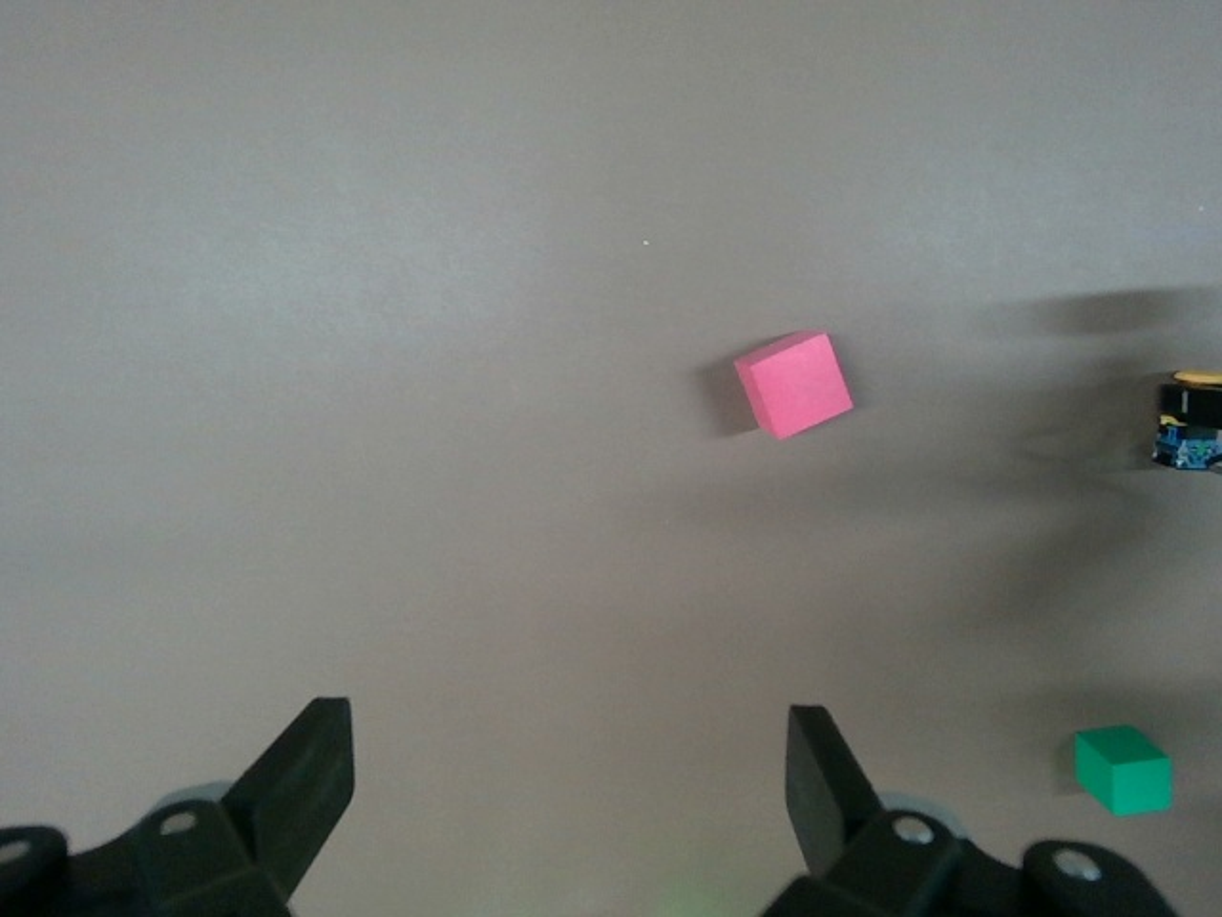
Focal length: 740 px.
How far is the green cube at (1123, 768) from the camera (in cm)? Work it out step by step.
Actual size: about 7.4 cm
Edges: (1123, 726), (1123, 814)
Size in pixels = 814 - 726 = 88 px
Distance from the camera = focal length * actual size / size in pixels = 740 * 7.4 / 88 = 62.2 cm
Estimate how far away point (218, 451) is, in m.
0.589
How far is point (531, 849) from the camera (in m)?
0.673
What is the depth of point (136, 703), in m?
0.632
